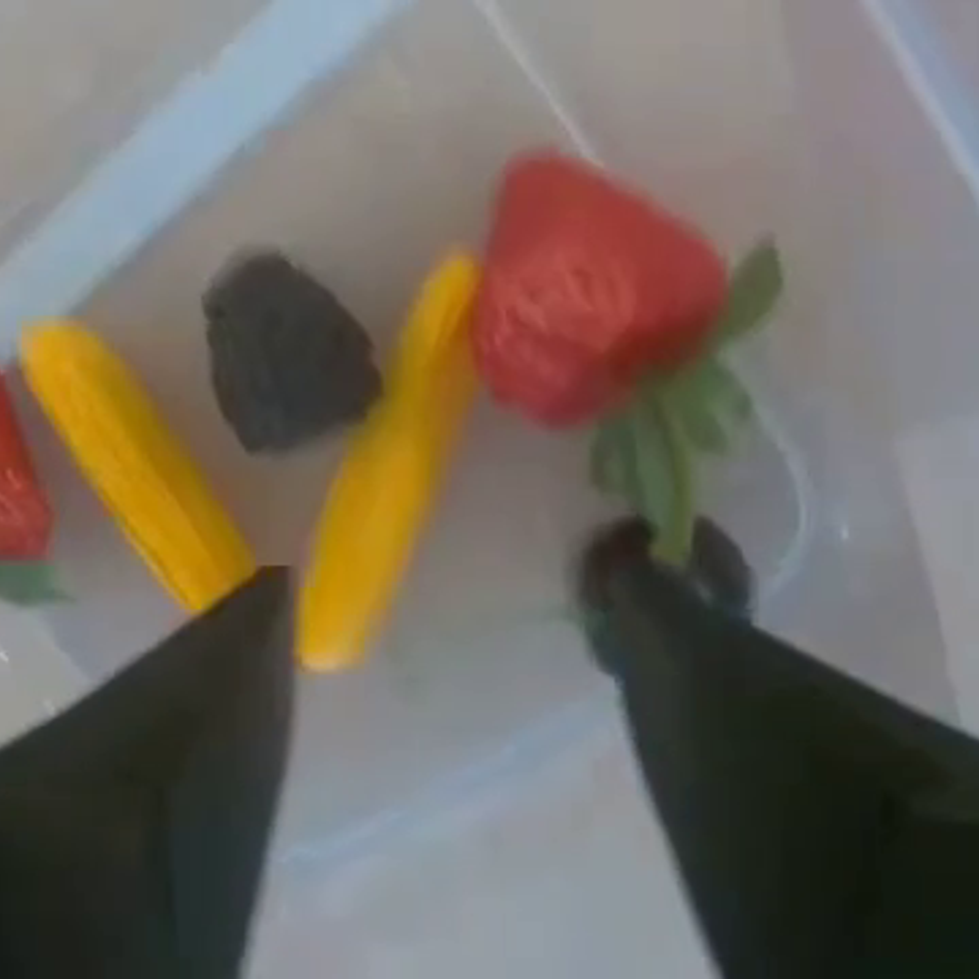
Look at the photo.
What's the camera's distance to the dark berry?
A. 62 mm
B. 119 mm
C. 226 mm
Answer:
B
Please work out how wide the dark berry is.
A. 22 mm
B. 38 mm
Answer:
A
